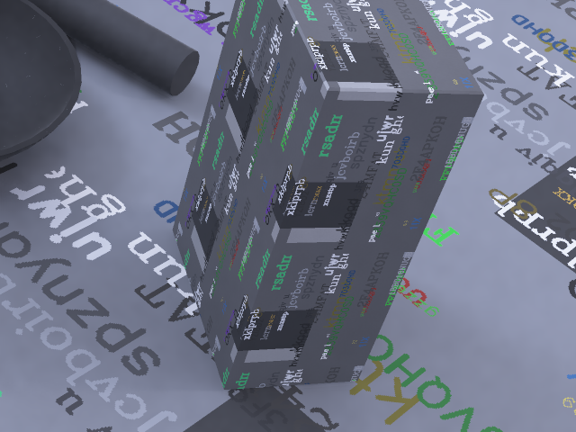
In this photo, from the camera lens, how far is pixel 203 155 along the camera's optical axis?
0.544 meters

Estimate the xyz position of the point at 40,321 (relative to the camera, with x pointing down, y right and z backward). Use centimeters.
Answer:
(4.2, -9.8, -52.7)

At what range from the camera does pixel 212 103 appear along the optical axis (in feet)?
1.747

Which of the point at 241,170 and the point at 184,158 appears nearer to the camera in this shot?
the point at 241,170

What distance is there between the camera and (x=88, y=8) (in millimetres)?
652

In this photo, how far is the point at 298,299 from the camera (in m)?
0.498

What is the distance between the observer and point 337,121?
43.9cm

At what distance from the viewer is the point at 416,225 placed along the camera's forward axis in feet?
1.601

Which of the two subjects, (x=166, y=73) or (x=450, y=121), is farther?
(x=166, y=73)

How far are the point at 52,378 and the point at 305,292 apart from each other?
10.2 centimetres

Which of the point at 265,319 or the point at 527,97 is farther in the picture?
the point at 527,97

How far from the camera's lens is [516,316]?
0.602 m

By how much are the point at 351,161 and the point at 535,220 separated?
0.228 meters

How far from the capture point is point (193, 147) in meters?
0.632

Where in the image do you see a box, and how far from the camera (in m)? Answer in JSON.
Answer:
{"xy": [317, 180], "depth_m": 0.456}

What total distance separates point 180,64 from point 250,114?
6.08 inches

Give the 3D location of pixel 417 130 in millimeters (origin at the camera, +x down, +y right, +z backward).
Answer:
(-29, 44, -453)

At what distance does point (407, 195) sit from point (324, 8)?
72 mm
